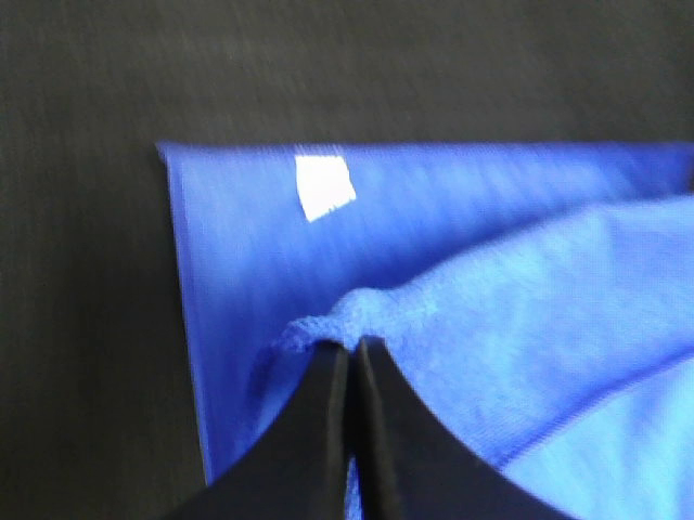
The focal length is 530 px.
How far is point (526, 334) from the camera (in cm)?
24.3
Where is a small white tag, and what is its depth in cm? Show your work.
Location: (323, 184)
Edge pixels: (315, 155), (332, 211)
Size in the image = √((332 − 315)² + (211 − 155)²) = 59 px
True size ≈ 2.7 cm
Depth = focal length × true size ÷ size in the image = 530 × 2.7 ÷ 59 = 24.3 cm
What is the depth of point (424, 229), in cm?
25.3
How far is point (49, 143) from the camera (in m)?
0.20
